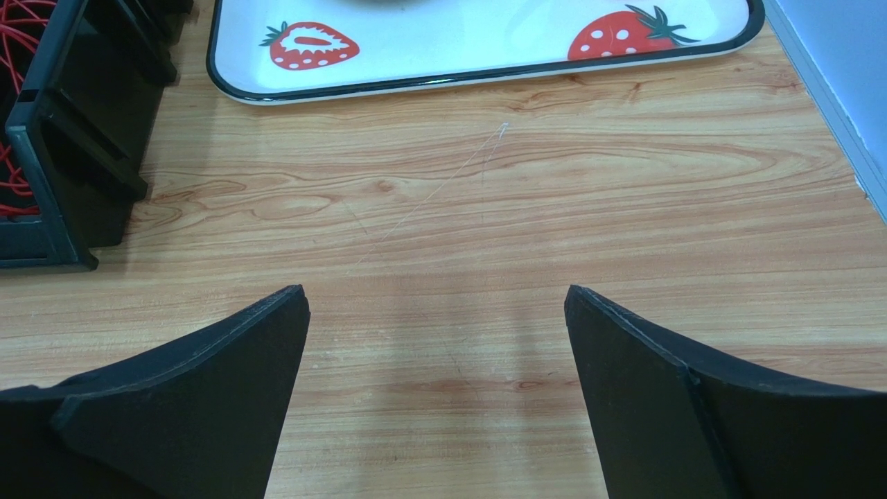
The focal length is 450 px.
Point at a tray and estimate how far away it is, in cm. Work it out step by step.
Location: (306, 49)
Edges: (208, 52), (727, 52)
Size in pixels = 727 − 208 = 519 px
Physical size ≈ 32.2 cm
Depth = focal length × physical size / size in pixels = 450 × 32.2 / 519 = 27.9 cm
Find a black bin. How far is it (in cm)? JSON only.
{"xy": [78, 108], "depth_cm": 20.1}
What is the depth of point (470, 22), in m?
0.304
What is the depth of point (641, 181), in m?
0.248
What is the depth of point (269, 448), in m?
0.117
